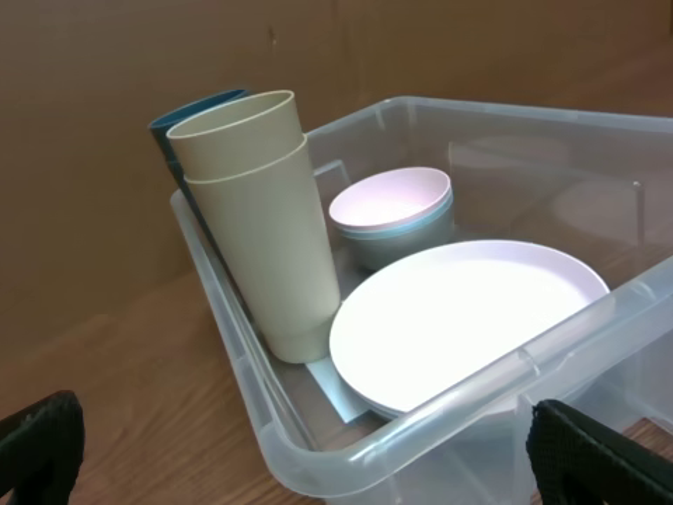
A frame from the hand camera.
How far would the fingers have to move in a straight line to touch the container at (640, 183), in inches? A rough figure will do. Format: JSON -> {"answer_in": 11}
